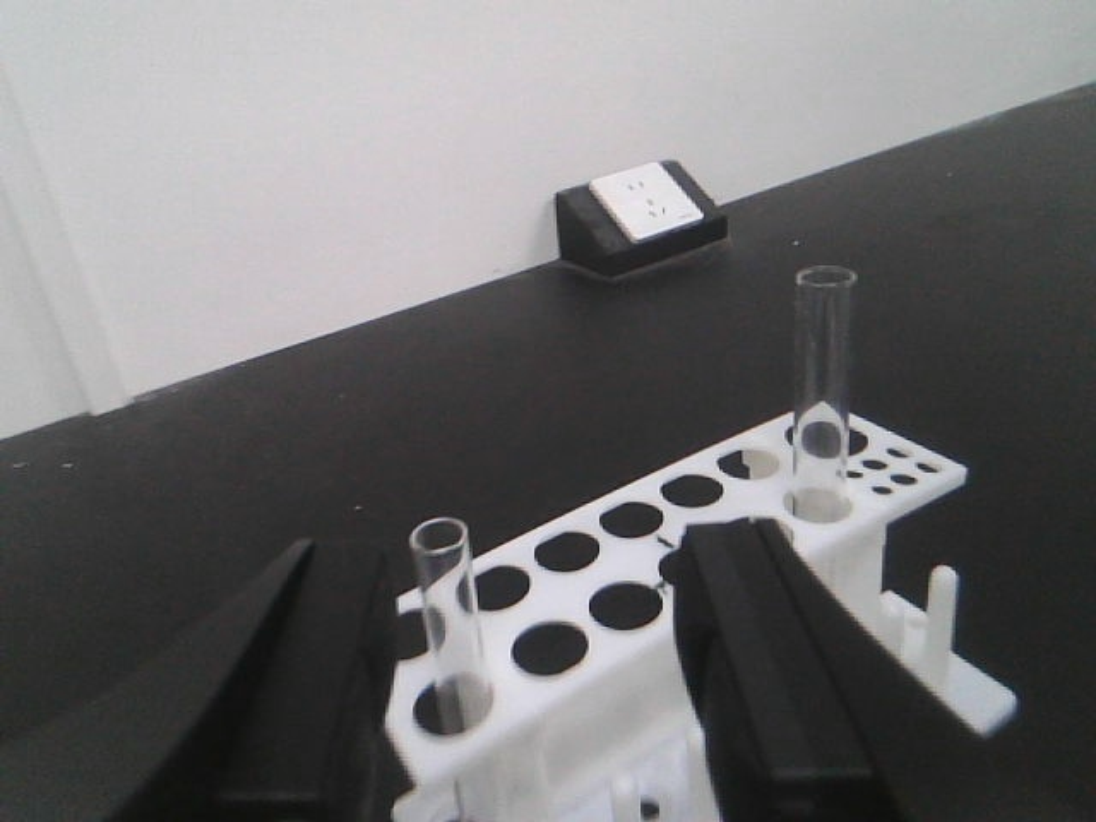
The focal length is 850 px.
**Measure the test tube @ x=824, y=286 for me, longest side. (Unit: centimetres)**
8.9 cm.

